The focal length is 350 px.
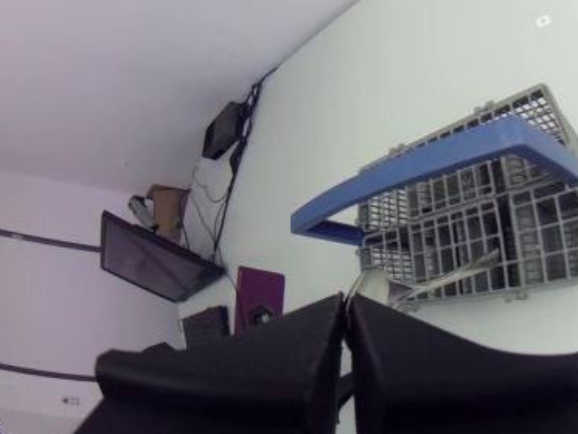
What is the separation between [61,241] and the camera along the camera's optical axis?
222.7 centimetres

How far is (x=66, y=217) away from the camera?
2.278 m

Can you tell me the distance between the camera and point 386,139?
51.2cm

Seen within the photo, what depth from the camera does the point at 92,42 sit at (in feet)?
2.617

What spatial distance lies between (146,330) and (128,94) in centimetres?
190.2

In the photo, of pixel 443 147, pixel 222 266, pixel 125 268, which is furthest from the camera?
pixel 125 268

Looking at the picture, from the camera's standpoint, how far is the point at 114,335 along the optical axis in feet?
7.541

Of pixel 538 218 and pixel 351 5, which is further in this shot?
pixel 351 5

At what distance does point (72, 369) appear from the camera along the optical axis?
2083 mm

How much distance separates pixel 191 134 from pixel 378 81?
1048 millimetres

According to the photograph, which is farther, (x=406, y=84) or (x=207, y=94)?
(x=207, y=94)

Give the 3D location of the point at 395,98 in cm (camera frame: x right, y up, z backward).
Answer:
(16.0, 18.3, -50.5)

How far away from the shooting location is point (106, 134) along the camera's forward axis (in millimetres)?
1431

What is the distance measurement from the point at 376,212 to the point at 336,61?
1.487 feet

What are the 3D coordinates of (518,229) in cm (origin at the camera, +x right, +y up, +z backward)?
(15.5, -0.9, -20.5)

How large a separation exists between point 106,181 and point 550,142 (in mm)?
2515

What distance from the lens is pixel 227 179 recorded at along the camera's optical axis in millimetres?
1110

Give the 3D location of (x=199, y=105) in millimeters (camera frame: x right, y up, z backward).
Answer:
(-323, 385, -1172)

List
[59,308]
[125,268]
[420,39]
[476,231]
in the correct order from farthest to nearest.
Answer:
[59,308]
[125,268]
[420,39]
[476,231]

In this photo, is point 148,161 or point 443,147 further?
point 148,161

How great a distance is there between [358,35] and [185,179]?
1626 mm

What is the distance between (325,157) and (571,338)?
503mm

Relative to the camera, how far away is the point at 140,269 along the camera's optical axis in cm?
119.0
